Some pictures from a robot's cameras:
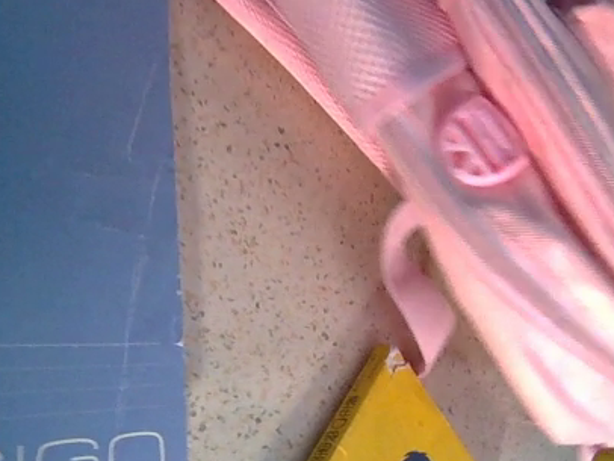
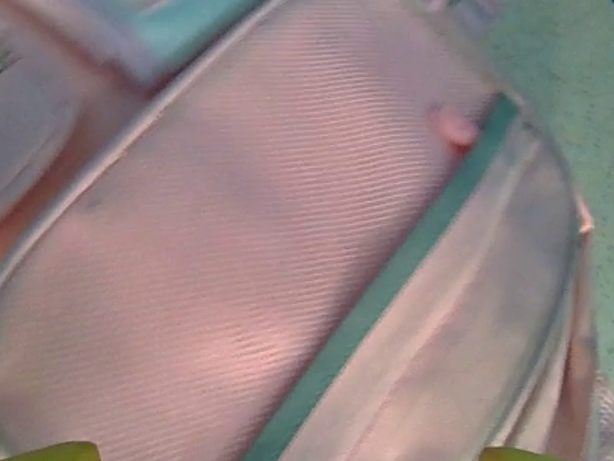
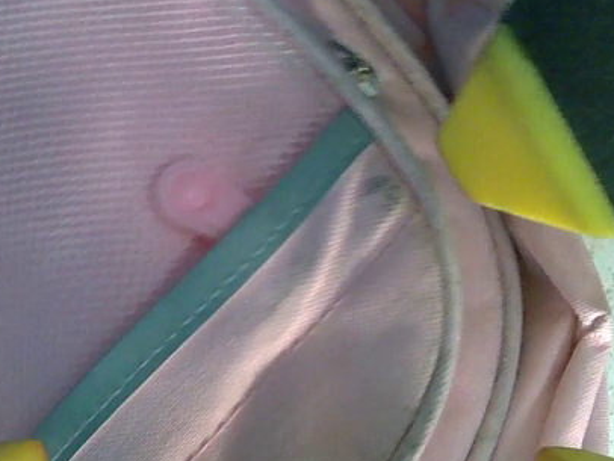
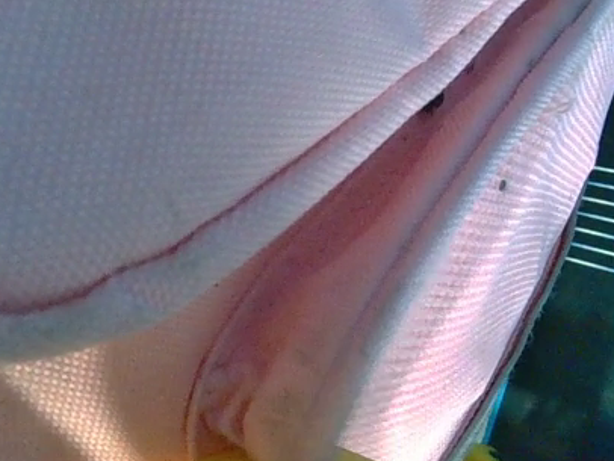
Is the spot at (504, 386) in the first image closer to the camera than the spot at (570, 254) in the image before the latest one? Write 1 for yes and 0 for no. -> 0
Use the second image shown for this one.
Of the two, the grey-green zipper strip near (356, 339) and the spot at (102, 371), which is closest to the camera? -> spot at (102, 371)
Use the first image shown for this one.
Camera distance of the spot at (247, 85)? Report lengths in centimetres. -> 29
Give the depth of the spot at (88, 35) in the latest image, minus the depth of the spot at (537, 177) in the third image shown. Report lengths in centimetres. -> -2
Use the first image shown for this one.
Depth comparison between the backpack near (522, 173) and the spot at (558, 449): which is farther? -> spot at (558, 449)
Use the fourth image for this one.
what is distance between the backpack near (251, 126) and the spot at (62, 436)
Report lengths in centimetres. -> 5
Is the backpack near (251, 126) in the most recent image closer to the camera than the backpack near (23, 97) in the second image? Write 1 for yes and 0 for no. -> 1
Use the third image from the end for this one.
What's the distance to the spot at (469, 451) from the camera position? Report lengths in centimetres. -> 19
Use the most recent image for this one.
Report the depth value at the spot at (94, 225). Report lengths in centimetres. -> 7
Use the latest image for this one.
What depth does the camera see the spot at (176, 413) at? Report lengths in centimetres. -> 10
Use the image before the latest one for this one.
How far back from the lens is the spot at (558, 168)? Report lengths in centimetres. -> 9
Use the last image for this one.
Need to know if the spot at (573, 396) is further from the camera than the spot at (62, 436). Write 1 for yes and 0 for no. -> 1
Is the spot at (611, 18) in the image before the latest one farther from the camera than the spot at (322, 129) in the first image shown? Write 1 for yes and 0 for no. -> 0
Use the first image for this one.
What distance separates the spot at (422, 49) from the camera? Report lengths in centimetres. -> 22
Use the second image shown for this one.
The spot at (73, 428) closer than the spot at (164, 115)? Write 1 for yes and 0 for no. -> 1
